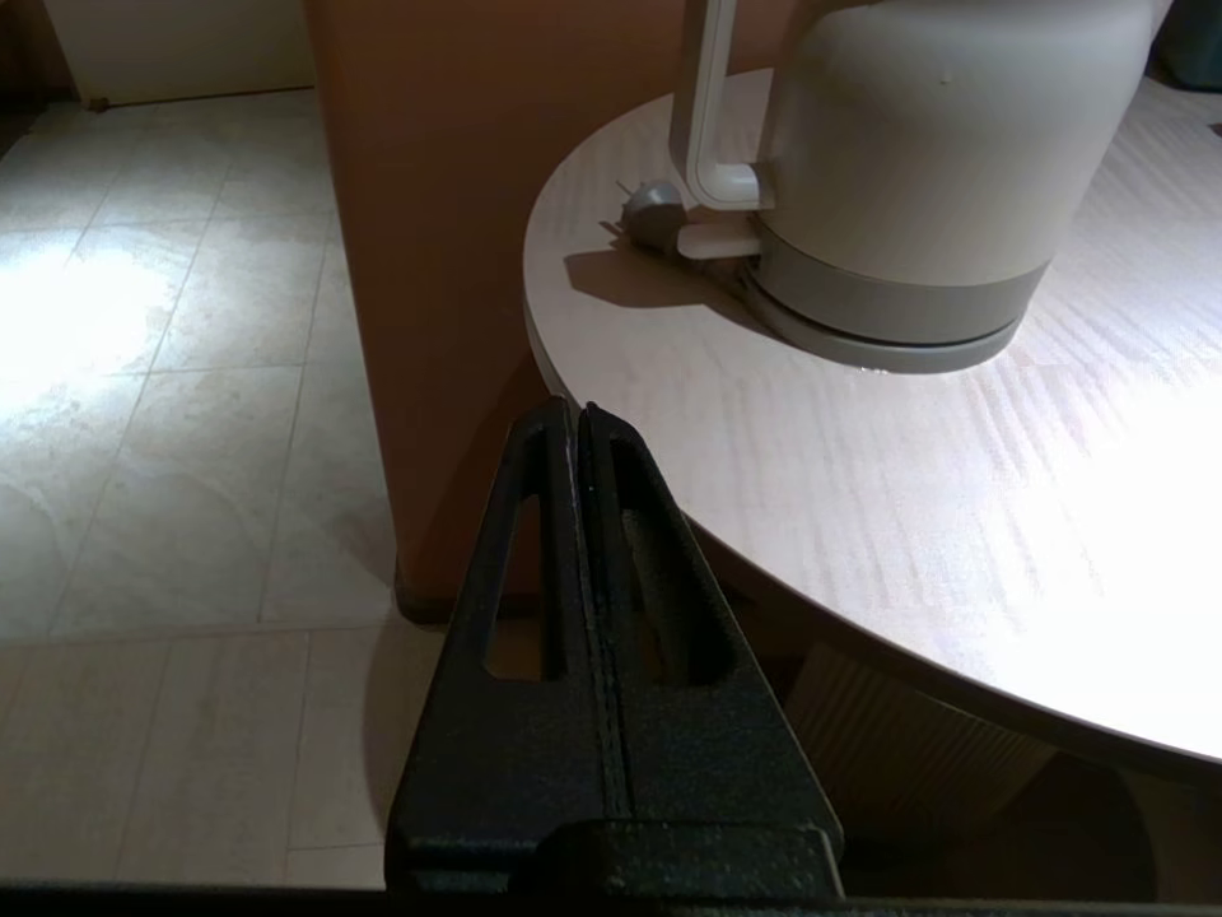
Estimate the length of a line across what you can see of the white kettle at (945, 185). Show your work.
True size: about 16.6 cm
Endpoints: (688, 185), (1087, 185)
Apparent size = 1087 - 688 = 399 px
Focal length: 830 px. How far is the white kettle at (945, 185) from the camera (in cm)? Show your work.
Depth = focal length * true size / apparent size = 830 * 16.6 / 399 = 34.5 cm
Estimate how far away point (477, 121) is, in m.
0.726
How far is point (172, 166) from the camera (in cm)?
235.8
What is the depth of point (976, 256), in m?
0.354
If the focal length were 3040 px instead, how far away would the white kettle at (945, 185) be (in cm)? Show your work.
Depth = focal length * true size / apparent size = 3040 * 16.6 / 399 = 126.5 cm
